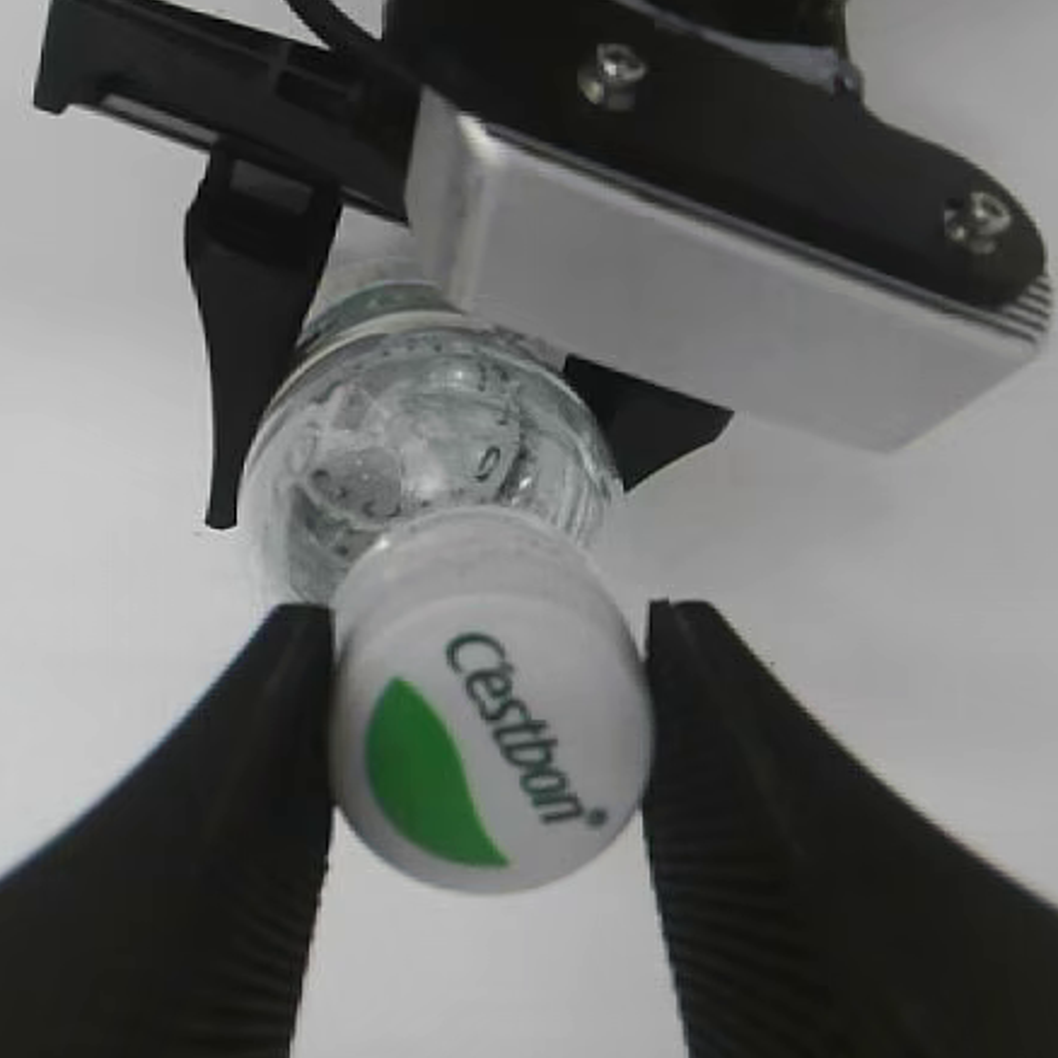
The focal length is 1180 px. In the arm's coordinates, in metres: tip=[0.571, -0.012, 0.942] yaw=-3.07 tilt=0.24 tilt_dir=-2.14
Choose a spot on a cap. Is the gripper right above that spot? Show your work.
Cap: pixel (489, 728)
Where the gripper would land: (495, 691)
Error right in the image: about -0.003 m
Error up in the image: about 0.004 m
Image right, in the arm's axes = (cos(yaw), sin(yaw)) = (cos(-3.07), sin(-3.07)) = (-0.997, -0.072)
Image up, in the arm's axes = (-sin(yaw), cos(yaw)) = (0.072, -0.997)
Move = error right * image right + error up * image up = -0.003 * (-0.997, -0.072) + 0.004 * (0.072, -0.997) = (0.003, -0.004) m
New position = tip + move = (0.571, -0.012) + (0.003, -0.004) = (0.574, -0.016) m
Length of the move = sqrt(0.003^2 + (-0.004)^2) = 0.005 m
Lined up (within 0.02 m)? 0.005 < 0.02, so yes
